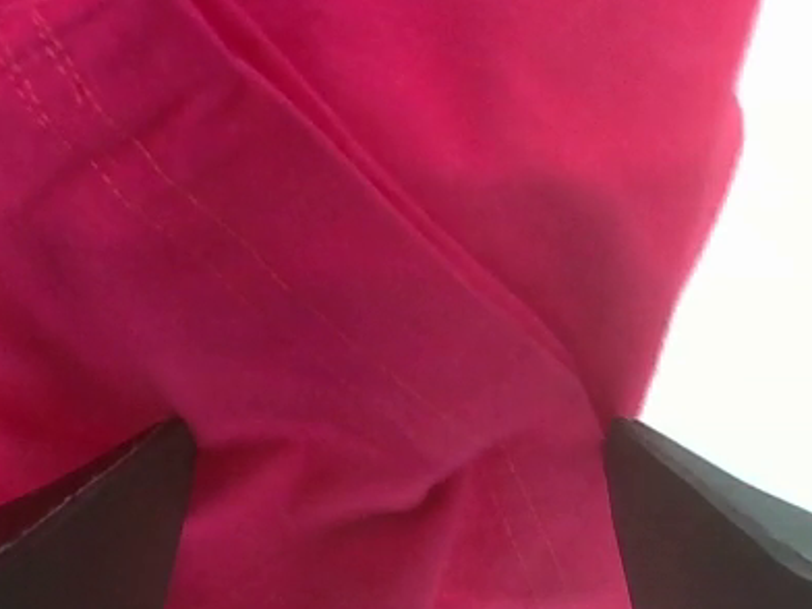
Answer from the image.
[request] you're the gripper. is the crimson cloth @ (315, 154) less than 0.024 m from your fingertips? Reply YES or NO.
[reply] NO
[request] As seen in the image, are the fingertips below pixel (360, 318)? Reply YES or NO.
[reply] YES
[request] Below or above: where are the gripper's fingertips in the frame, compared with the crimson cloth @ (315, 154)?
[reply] below
